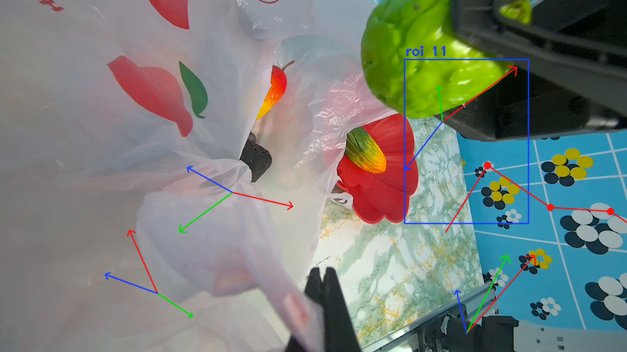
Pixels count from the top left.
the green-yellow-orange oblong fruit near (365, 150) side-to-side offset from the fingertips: Right 7.9 cm.
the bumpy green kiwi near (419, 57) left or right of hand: Right.
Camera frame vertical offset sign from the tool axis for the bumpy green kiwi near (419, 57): Up.
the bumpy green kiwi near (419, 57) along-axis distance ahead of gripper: 3.7 cm.
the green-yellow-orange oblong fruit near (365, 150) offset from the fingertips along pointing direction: 28.8 cm.
